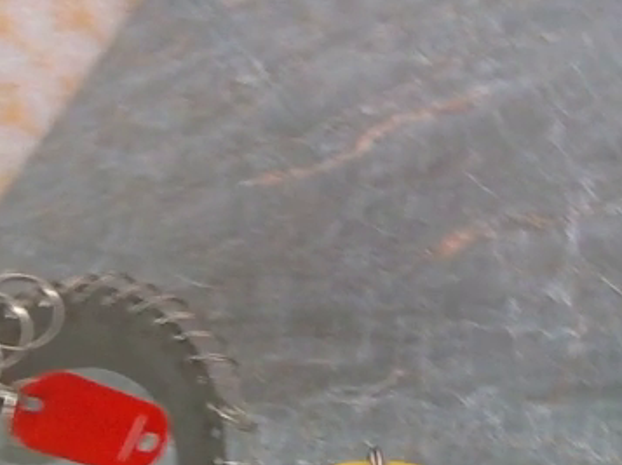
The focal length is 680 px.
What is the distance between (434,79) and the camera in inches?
16.59

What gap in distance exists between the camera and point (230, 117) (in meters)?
0.542

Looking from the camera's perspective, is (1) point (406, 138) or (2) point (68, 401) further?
(1) point (406, 138)

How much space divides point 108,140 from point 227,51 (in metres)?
0.141

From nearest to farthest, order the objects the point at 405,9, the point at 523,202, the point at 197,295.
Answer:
the point at 523,202, the point at 197,295, the point at 405,9

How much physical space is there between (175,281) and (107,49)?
1.369 feet

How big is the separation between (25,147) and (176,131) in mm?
307

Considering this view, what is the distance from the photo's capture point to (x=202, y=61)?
0.625 meters

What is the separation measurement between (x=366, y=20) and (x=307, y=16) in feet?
0.235

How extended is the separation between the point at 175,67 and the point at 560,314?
18.74 inches

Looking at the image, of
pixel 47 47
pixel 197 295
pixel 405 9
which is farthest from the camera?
pixel 47 47

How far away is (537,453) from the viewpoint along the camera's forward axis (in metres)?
0.259

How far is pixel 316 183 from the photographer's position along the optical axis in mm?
434

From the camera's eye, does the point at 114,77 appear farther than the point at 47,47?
No

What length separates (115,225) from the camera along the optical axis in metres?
0.552

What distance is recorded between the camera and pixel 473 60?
1.347 feet

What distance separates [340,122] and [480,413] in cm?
23.3

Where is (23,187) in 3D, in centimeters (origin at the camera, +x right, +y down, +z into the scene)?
(-28.0, -4.4, 70.0)

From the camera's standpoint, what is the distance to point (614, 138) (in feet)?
1.042

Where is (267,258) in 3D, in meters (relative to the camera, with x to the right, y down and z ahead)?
(-0.026, 0.016, 0.421)

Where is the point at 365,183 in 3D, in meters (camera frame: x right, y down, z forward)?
(0.033, -0.029, 0.406)

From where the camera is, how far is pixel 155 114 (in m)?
0.622
